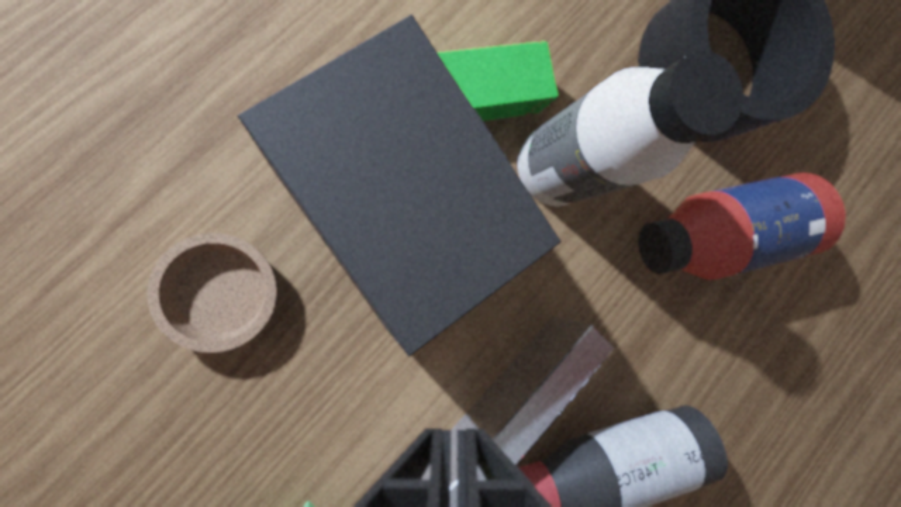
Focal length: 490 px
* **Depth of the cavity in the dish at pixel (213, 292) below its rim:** 1.4 cm
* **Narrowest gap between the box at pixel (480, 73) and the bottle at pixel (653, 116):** 0.8 cm
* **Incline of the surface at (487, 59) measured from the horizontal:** 0 deg
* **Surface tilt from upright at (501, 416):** 1 deg
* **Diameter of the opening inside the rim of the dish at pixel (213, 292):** 4.8 cm
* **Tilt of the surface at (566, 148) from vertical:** 0 deg
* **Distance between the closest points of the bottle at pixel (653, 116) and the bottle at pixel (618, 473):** 12.9 cm
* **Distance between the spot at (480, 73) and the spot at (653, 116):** 10.5 cm
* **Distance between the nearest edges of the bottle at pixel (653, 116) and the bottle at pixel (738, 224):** 3.3 cm
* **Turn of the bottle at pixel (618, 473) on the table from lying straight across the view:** 11 deg
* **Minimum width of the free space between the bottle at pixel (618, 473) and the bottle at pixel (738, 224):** 7.4 cm
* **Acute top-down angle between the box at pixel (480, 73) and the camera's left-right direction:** 12 deg
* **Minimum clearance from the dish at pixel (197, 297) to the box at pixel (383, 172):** 2.8 cm
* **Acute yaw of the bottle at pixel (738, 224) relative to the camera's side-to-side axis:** 12 deg
